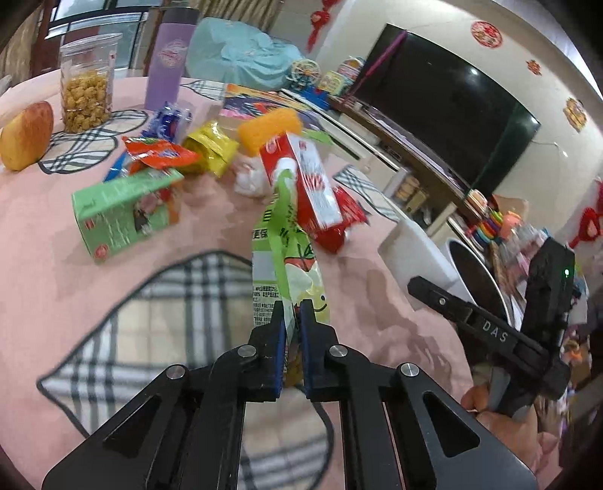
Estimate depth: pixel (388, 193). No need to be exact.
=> It's roughly 131 centimeters from the lens.
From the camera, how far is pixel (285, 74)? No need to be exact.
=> Depth: 146 centimeters.
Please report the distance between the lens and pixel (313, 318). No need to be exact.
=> Maybe 10 centimeters.
